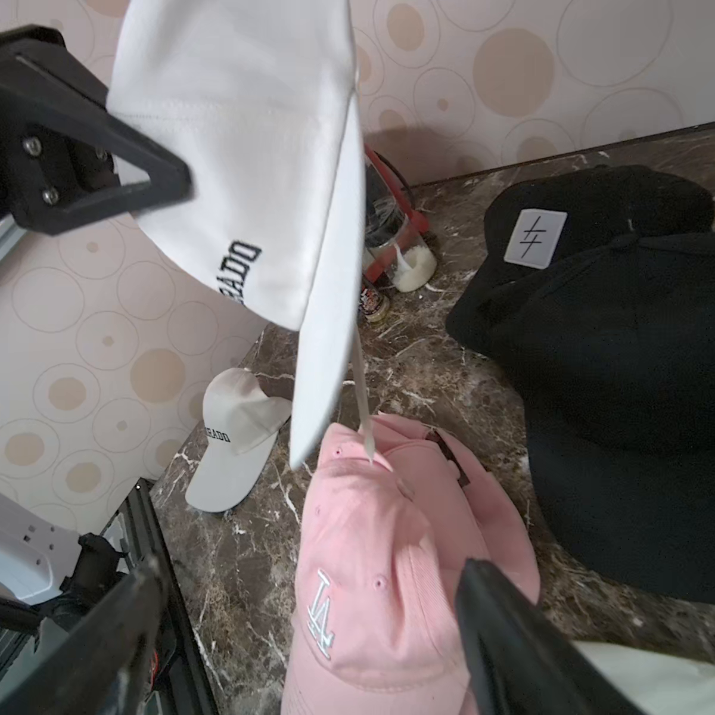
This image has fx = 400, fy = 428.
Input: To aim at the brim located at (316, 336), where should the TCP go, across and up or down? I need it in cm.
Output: That's 0.0 cm to the right and 2.1 cm up.
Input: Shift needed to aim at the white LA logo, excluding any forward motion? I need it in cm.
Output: Translate 0.4 cm to the right and 16.2 cm down.
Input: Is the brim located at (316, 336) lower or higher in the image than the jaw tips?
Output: The brim located at (316, 336) is higher in the image.
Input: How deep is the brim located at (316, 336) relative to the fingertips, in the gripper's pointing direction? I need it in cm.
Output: Around 8.7 cm to go.
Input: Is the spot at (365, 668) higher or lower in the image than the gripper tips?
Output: In the image, the spot at (365, 668) appears lower than the gripper tips.
